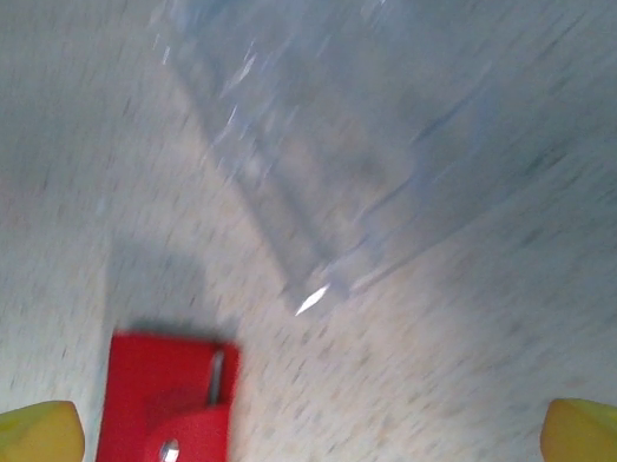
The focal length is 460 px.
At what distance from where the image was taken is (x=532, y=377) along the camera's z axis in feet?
0.587

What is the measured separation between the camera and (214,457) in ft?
0.699

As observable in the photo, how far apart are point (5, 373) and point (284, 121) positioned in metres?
0.254

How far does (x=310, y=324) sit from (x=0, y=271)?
0.250 meters

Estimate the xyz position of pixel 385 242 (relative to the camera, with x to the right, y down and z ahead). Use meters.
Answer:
(0.036, 0.005, 0.216)

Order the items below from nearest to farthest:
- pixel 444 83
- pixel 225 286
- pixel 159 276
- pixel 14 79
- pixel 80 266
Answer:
pixel 444 83 < pixel 225 286 < pixel 159 276 < pixel 80 266 < pixel 14 79

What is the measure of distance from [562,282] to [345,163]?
111 millimetres

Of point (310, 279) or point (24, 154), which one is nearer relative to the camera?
point (310, 279)

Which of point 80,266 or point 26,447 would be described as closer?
point 26,447

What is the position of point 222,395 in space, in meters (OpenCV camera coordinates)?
(-0.043, 0.082, 0.225)

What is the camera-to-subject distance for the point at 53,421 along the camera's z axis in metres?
0.083

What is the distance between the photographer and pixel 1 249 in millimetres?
335

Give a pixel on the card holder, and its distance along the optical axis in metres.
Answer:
[166,431], 0.220 metres

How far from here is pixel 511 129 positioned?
20.4 cm

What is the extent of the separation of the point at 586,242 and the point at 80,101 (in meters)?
0.327

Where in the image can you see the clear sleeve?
(326, 166)

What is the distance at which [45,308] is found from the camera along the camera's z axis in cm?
30.2

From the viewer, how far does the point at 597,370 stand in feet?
0.561

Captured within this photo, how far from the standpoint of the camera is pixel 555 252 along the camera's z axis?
186mm
